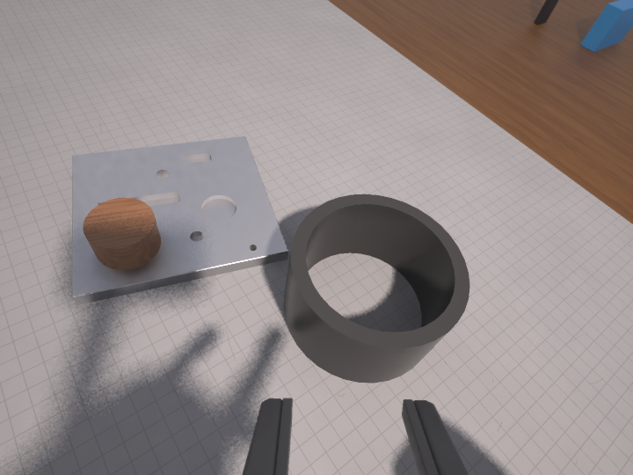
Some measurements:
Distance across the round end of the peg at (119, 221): 4 cm
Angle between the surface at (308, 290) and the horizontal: 0°
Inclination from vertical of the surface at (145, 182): 90°
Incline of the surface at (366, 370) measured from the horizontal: 90°
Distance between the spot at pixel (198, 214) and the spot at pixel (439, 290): 15 cm
